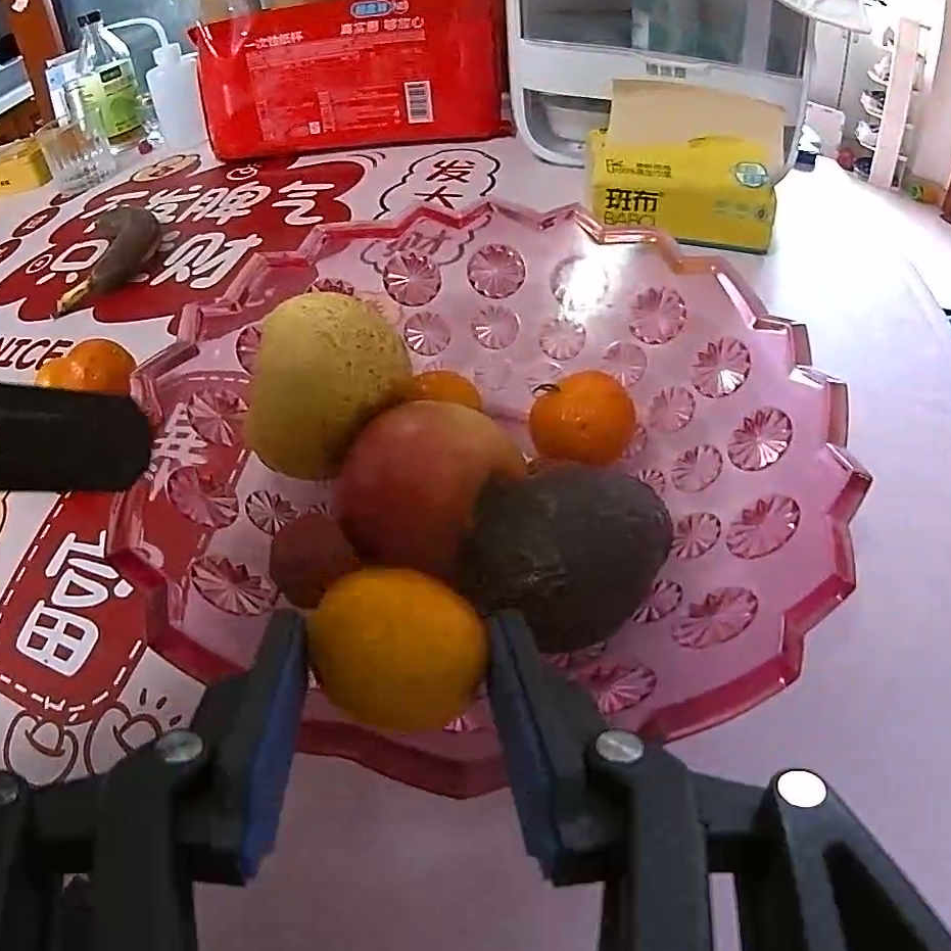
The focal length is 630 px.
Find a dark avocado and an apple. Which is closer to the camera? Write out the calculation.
Dark avocado: pixel (566, 548), depth ~ 17.1 cm
Apple: pixel (413, 478), depth ~ 19.8 cm
Comparison: 17.1 < 19.8
Answer: dark avocado
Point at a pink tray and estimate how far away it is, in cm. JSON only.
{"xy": [515, 298], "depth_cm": 30.1}
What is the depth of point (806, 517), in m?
0.17
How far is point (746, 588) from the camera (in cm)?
17.2
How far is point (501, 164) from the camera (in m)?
0.49
